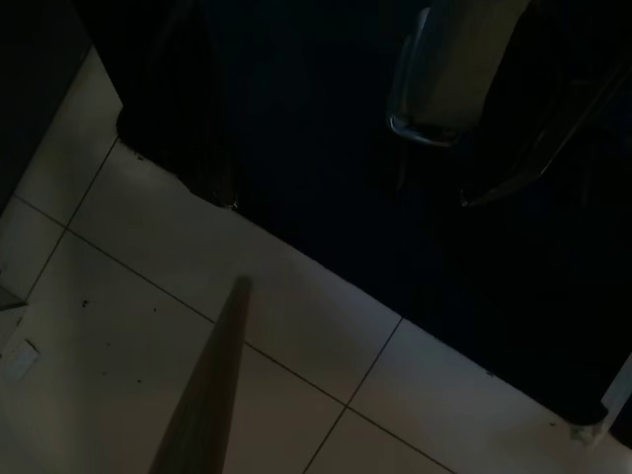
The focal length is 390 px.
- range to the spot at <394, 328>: 25.2 in
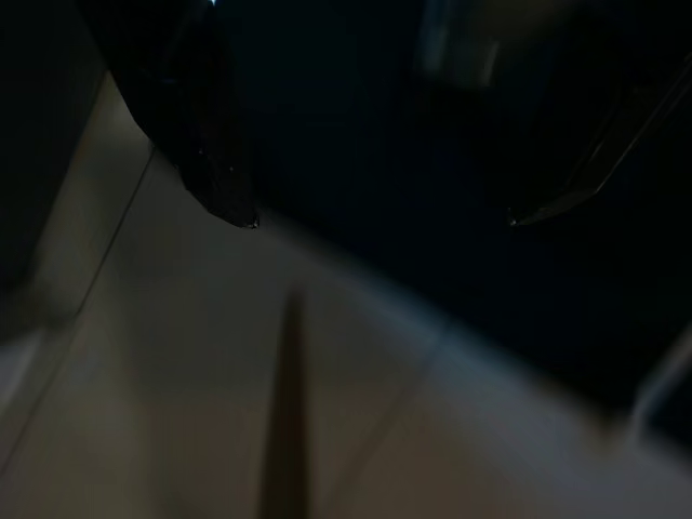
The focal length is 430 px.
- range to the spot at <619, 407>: 28.4 in
